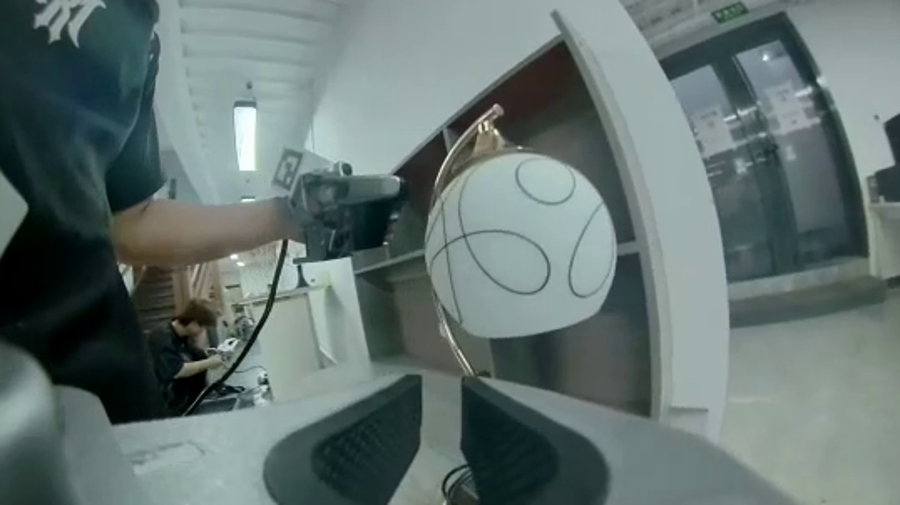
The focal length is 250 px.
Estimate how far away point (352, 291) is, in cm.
137.0
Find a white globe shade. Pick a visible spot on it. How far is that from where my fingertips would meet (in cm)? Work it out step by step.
Where the fingertips would meet: at (427, 367), depth ≈ 10.7 cm
White globe shade: at (519, 236), depth ≈ 12.2 cm
Ahead = object depth − fingertip depth = 12.2 − 10.7 = 1.5 cm
Right of the fingertips ≈ 4.5 cm
Down from the fingertips ≈ -5.9 cm
Total distance = √(ahead² + right² + down²) = √(1.5² + 4.5² + (-5.9)²) = 7.6 cm
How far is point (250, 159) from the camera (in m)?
2.25
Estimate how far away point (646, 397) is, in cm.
30.9
